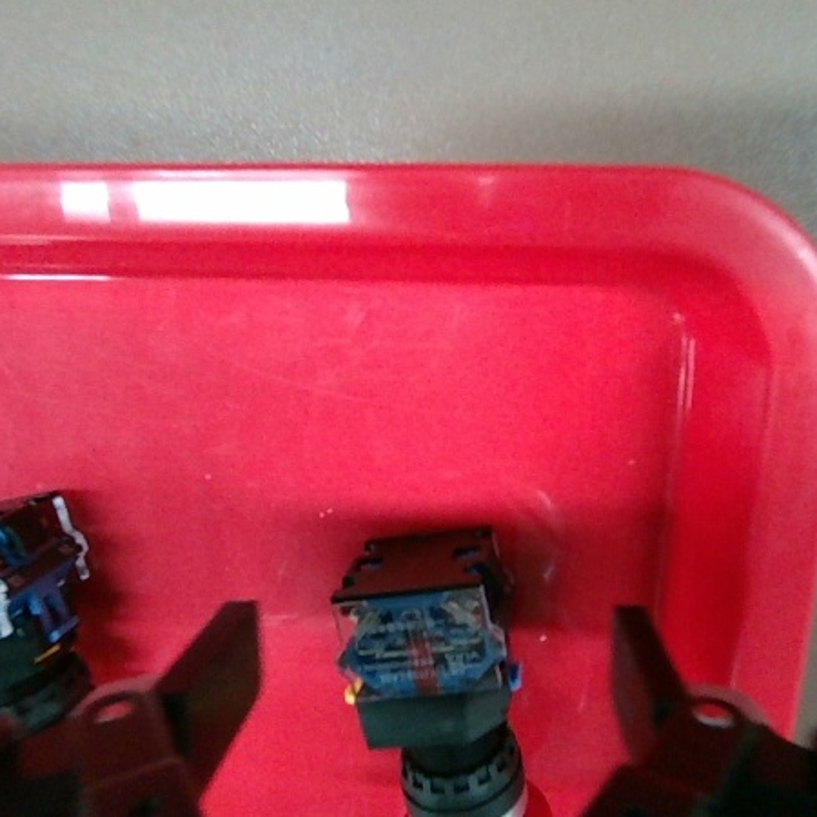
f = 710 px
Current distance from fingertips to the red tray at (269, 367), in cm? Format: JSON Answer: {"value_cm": 7.7}
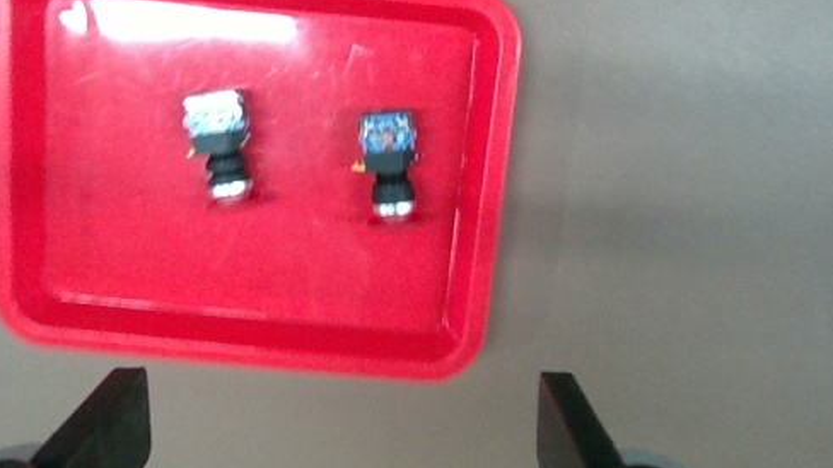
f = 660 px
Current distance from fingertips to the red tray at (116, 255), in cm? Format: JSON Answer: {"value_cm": 34.8}
